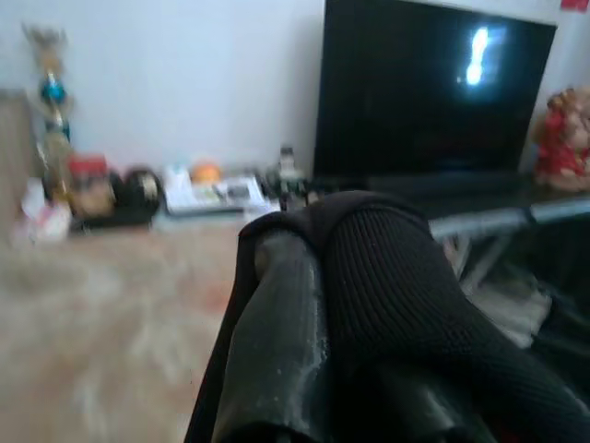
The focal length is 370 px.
Operator: How much further from the lens than point (113,313) is point (67,170), in meters?
Robot: Approximately 0.603 m.
Operator: Depth of point (407,226) from the viewer, in meters?
Robot: Approximately 0.085 m.
Operator: Distance of point (181,272) from the lens, in meters?
Robot: Approximately 0.421 m.
Operator: dist point (113,313) to point (245,213), in meters?
Robot: Approximately 0.676 m.
